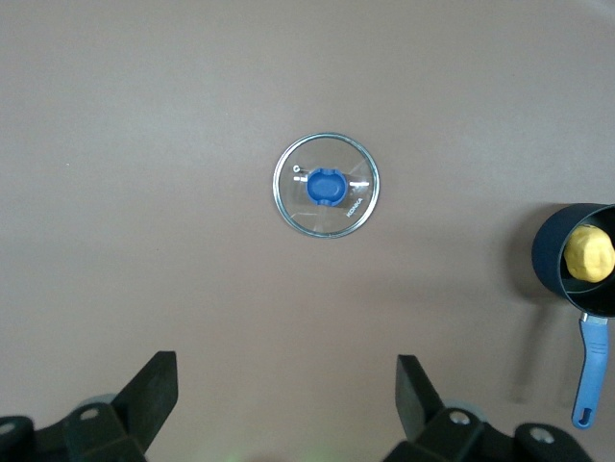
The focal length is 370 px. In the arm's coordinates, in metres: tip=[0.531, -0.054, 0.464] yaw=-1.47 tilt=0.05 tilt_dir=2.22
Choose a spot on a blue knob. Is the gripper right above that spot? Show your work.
Blue knob: pixel (328, 185)
Where the gripper would land: (316, 240)
Offset right in the image ≈ 0.021 m
Offset up in the image ≈ 0.091 m
Image right, in the arm's axes = (cos(yaw), sin(yaw)) = (cos(-1.47), sin(-1.47)) = (0.101, -0.995)
Image up, in the arm's axes = (-sin(yaw), cos(yaw)) = (0.995, 0.101)
Move = offset right × image right + offset up × image up = 0.021 × (0.101, -0.995) + 0.091 × (0.995, 0.101) = (0.093, -0.012) m
Target = tip + move = (0.531, -0.054) + (0.093, -0.012) = (0.624, -0.066) m
Distance to move = √(0.093² + (-0.012)²) = 0.094 m
Lined up (within 0.02 m)? 0.094 ≥ 0.02, so no
